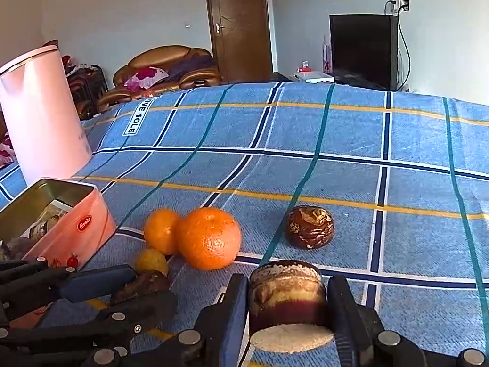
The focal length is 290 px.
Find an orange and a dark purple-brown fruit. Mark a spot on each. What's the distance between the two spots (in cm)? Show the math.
Orange: pixel (207, 232), depth ≈ 18.7 cm
Dark purple-brown fruit: pixel (310, 228), depth ≈ 20.5 cm
Gap in the image plane ≈ 6.9 cm
Depth gap = 20.5 - 18.7 = 1.8 cm
Straight-line distance = √(gap in the image plane² + depth gap²) = √(6.9² + 1.8²) = 7.1 cm
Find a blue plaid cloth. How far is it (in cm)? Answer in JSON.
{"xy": [456, 237], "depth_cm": 20.4}
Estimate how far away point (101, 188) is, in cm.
31.3
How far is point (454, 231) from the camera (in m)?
0.209
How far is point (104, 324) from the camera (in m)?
0.104
